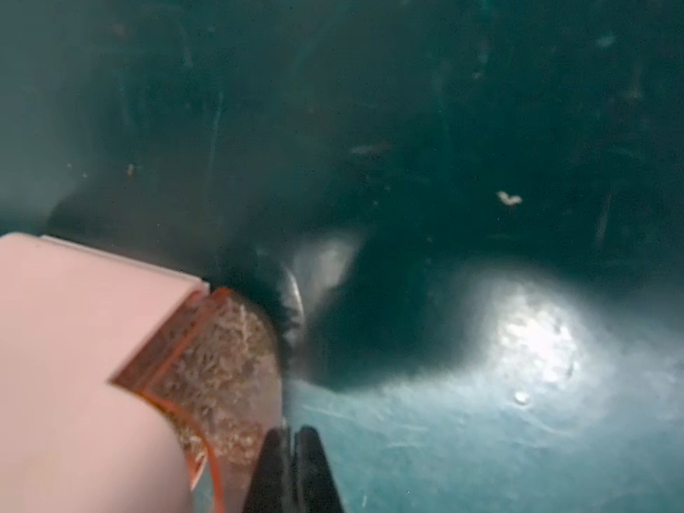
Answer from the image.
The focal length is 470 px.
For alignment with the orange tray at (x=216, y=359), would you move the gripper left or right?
Left.

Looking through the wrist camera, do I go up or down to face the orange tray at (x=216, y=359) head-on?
Up.

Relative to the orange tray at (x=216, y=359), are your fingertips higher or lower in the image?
Lower.

